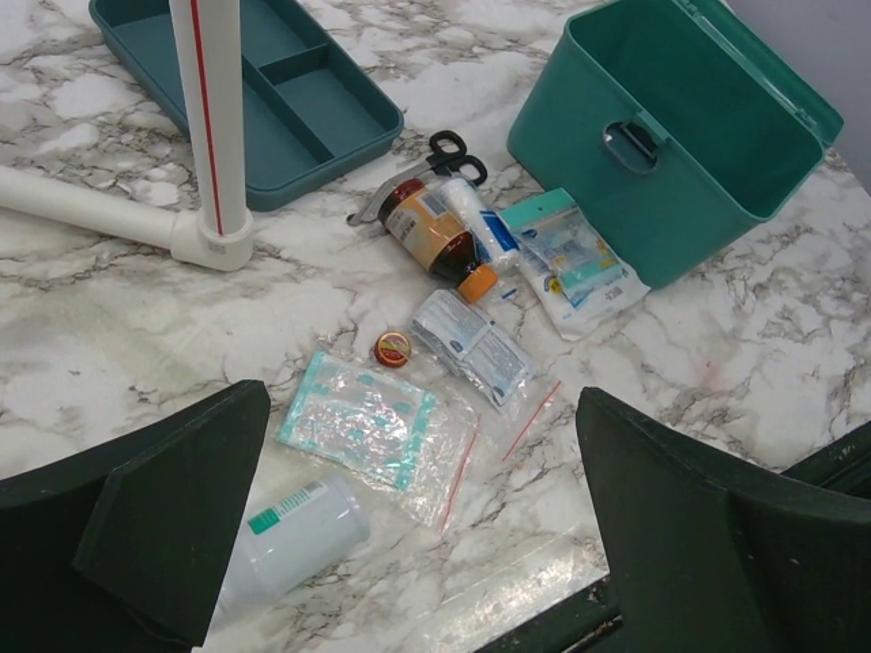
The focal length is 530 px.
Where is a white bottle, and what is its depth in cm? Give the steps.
Location: (306, 531)
Endpoints: (254, 515), (298, 582)
Size in pixels = √((298 - 254)² + (582 - 515)²) = 80 px
Physical size ≈ 4.2 cm
Distance = focal length × physical size / size in pixels = 530 × 4.2 / 80 = 27.8 cm
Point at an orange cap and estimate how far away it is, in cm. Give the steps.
Location: (482, 279)
Endpoints: (464, 296), (492, 270)
Size in pixels = √((492 - 464)² + (296 - 270)²) = 38 px
Physical size ≈ 2.9 cm
Distance = focal length × physical size / size in pixels = 530 × 2.9 / 38 = 40.4 cm
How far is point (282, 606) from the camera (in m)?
0.300
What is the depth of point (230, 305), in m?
0.362
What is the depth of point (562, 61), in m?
0.418
